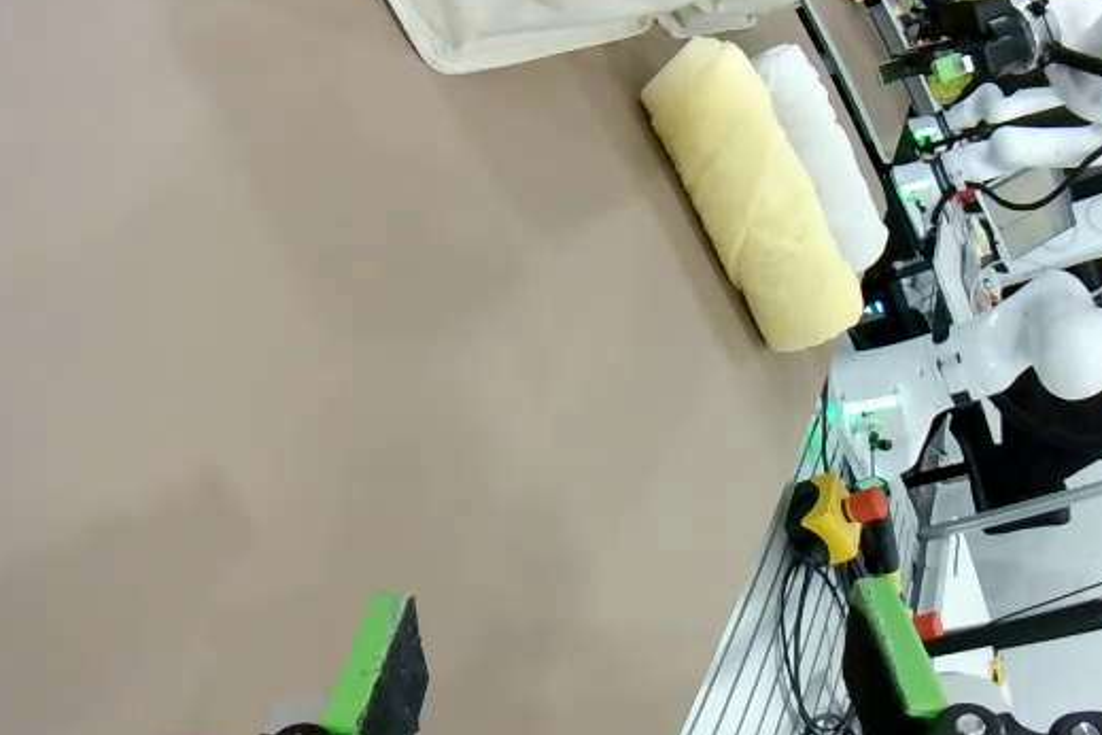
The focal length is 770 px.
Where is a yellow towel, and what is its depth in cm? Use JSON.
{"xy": [752, 190], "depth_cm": 49.0}
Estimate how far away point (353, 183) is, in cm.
28.1
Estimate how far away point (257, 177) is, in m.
0.244
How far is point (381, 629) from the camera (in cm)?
12.7
